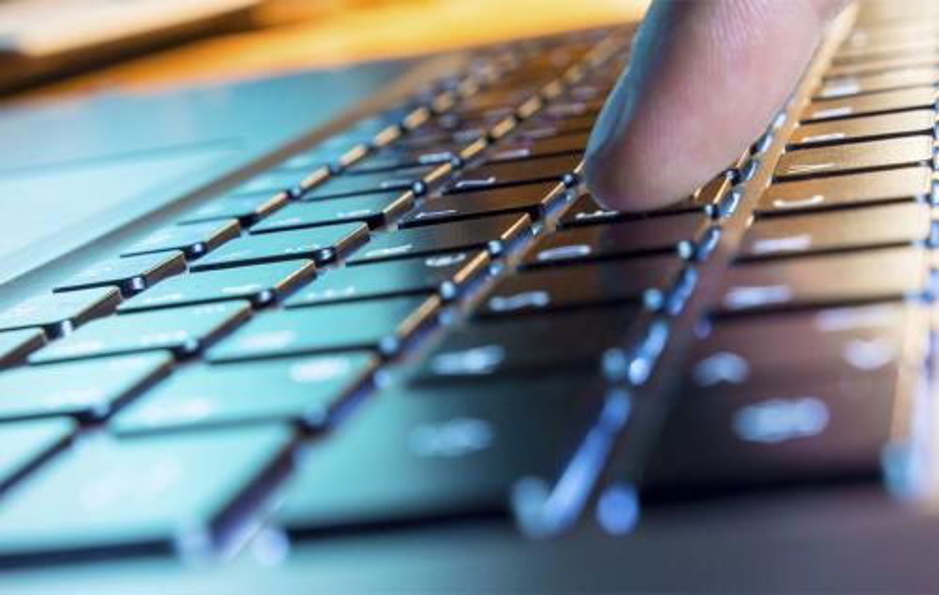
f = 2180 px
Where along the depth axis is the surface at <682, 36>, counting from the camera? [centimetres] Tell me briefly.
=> About 14.5 centimeters.
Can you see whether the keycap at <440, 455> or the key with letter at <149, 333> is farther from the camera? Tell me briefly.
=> My answer is the key with letter.
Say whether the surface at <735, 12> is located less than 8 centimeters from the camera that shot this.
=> No
